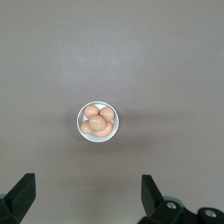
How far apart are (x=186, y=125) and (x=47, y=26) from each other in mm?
512

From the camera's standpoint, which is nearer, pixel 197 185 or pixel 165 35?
pixel 165 35

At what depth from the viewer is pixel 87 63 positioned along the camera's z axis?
1.751ft

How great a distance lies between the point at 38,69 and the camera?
0.53 meters

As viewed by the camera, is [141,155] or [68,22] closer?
[68,22]

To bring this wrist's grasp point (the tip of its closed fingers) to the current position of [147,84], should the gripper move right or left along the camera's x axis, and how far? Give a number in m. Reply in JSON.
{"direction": "right", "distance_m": 0.125}

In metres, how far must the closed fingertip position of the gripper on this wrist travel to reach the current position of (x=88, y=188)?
0.47

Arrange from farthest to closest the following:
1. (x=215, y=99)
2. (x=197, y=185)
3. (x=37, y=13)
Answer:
(x=197, y=185) → (x=215, y=99) → (x=37, y=13)

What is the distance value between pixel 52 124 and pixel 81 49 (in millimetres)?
245

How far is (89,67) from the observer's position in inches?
21.10

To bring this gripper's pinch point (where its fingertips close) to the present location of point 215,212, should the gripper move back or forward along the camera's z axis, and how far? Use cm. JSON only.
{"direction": "back", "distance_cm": 6.5}

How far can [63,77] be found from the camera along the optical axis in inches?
21.14

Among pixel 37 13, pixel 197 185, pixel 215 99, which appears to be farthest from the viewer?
pixel 197 185

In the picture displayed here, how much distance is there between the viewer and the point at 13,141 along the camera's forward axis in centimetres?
55.9

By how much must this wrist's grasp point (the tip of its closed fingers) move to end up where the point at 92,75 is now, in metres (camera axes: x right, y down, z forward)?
(-0.040, -0.171, 0.377)

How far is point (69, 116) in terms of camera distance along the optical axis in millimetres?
555

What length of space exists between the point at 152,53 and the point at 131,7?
144mm

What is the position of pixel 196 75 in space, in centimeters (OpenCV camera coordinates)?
(25.2, -10.9, 55.1)

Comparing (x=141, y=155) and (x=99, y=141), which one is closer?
(x=99, y=141)

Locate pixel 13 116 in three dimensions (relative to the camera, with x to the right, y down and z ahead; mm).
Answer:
(-310, 14, 548)

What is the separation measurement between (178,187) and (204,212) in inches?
22.22

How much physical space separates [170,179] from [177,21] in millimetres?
485

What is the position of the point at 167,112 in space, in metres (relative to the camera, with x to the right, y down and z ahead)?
(0.169, 0.002, 0.564)

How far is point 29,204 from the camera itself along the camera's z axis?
13.1cm

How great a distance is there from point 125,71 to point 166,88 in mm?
135

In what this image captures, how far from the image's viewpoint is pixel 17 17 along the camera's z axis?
1.666 feet

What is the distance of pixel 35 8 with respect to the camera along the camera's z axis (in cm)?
50.6
